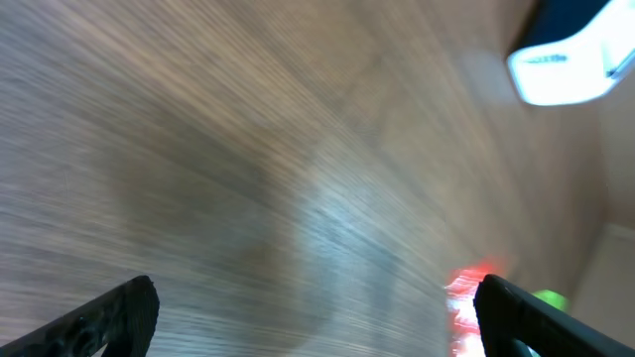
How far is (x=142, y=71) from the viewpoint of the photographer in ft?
0.420

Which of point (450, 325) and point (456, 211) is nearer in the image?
point (456, 211)

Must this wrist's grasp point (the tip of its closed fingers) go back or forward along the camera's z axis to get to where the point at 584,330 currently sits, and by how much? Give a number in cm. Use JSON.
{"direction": "back", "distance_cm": 3.3}

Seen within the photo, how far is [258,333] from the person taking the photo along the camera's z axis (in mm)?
198

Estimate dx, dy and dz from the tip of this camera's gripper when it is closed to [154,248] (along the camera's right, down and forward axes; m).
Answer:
(-0.075, -0.002, 0.052)

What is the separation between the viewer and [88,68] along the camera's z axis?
11.8cm

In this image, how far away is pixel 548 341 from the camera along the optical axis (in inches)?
2.62

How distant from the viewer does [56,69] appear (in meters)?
0.112

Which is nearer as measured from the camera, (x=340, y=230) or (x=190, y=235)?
(x=190, y=235)

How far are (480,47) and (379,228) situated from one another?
178 mm

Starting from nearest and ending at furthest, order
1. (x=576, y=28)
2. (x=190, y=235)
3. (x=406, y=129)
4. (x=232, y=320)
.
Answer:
(x=190, y=235)
(x=232, y=320)
(x=406, y=129)
(x=576, y=28)

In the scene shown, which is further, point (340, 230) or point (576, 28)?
point (576, 28)

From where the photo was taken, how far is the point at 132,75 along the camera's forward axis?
12.6 cm

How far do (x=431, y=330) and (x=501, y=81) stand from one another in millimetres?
266

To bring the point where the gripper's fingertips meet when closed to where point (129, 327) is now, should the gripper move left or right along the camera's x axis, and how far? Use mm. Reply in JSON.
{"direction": "left", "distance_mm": 48}

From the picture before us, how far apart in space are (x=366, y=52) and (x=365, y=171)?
77 millimetres

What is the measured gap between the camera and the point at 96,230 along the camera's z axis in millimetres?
132

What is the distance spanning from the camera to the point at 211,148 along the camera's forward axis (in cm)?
15.3

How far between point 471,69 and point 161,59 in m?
0.244

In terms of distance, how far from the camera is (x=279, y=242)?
19.1 centimetres

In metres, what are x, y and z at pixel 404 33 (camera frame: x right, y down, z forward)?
(0.057, -0.097, 0.213)

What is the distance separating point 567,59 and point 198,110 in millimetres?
302

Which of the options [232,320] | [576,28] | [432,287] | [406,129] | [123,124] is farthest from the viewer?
[432,287]

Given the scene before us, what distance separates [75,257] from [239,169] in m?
0.077

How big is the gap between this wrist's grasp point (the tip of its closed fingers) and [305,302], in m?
0.131

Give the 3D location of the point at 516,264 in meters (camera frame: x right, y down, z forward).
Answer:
(0.288, 0.123, 0.464)

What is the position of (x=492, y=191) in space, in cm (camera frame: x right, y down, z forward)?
(19.3, 1.4, 35.5)
